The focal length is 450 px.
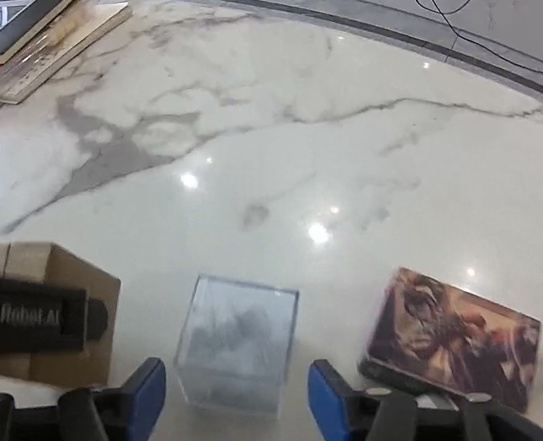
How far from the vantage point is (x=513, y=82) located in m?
1.20

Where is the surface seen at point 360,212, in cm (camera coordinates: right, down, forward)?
(5.7, -0.5, 29.0)

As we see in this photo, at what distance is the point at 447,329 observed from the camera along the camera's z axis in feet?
0.68

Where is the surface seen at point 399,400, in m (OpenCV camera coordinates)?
(0.028, 0.039, 0.092)

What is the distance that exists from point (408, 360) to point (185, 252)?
0.14 meters

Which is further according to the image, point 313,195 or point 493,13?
point 493,13

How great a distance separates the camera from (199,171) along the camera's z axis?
1.033 ft

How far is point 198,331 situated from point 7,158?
0.854 feet

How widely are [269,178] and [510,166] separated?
0.623 feet

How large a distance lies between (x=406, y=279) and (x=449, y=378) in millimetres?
56

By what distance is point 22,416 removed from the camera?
0.246 feet

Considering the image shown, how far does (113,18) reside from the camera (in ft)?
1.60

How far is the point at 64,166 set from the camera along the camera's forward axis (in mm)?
325

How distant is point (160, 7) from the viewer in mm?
529

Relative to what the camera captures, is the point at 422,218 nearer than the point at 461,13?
Yes

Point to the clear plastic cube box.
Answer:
[237, 347]

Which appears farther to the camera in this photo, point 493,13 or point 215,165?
point 493,13

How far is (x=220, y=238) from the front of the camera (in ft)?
0.90
